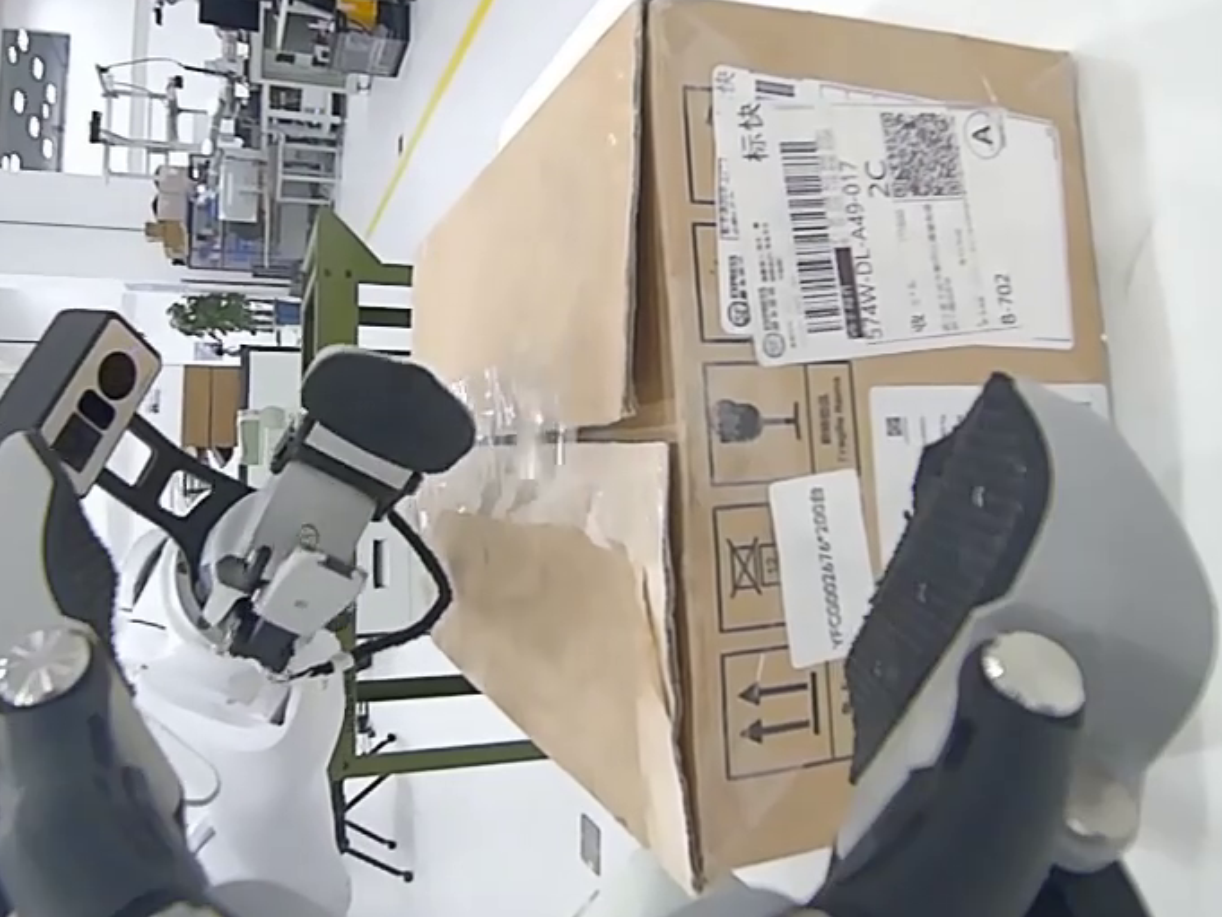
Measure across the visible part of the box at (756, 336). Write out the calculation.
Actual span ≈ 29.1 cm
Edge pixels: (516, 720), (945, 36)
Span in pixels = √((945 - 516)² + (720 - 36)²) = 807 px
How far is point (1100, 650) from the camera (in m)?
0.070
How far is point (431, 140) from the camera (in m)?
3.808
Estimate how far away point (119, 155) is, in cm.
573.7
